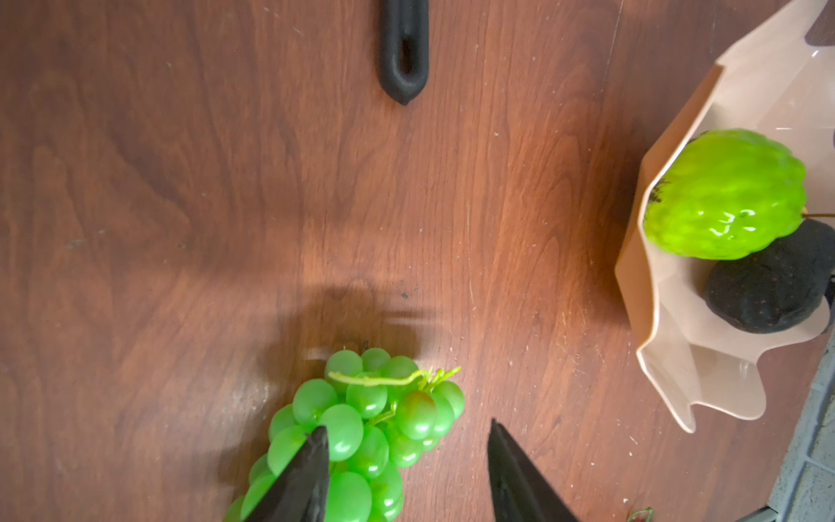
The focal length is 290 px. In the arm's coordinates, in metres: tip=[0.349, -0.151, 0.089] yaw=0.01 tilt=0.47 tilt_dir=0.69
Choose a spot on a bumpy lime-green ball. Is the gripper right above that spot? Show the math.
Bumpy lime-green ball: pixel (729, 196)
Spot straight below the gripper: (378, 385)
Gap right in the image ≈ 0.198 m
Gap up in the image ≈ 0.076 m
Image right, in the arm's axes = (cos(yaw), sin(yaw)) = (cos(0.01), sin(0.01)) = (1.000, 0.010)
Image up, in the arm's axes = (-sin(yaw), cos(yaw)) = (-0.010, 1.000)
Move = gap right × image right + gap up × image up = 0.198 × (1.000, 0.010) + 0.076 × (-0.010, 1.000) = (0.197, 0.078) m
New position = tip + move = (0.349, -0.151) + (0.197, 0.078) = (0.546, -0.073) m
Distance to move = √(0.197² + 0.078²) = 0.212 m
Lined up (within 0.02 m)? 0.212 ≥ 0.02, so no
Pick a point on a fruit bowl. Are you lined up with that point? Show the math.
Fruit bowl: pixel (749, 82)
Spot straight below the gripper: (378, 385)
Gap right in the image ≈ 0.259 m
Gap up in the image ≈ 0.147 m
Image right, in the arm's axes = (cos(yaw), sin(yaw)) = (cos(0.01), sin(0.01)) = (1.000, 0.010)
Image up, in the arm's axes = (-sin(yaw), cos(yaw)) = (-0.010, 1.000)
Move = gap right × image right + gap up × image up = 0.259 × (1.000, 0.010) + 0.147 × (-0.010, 1.000) = (0.258, 0.150) m
New position = tip + move = (0.349, -0.151) + (0.258, 0.150) = (0.607, -0.001) m
Distance to move = √(0.258² + 0.150²) = 0.298 m
Lined up (within 0.02 m)? 0.298 ≥ 0.02, so no
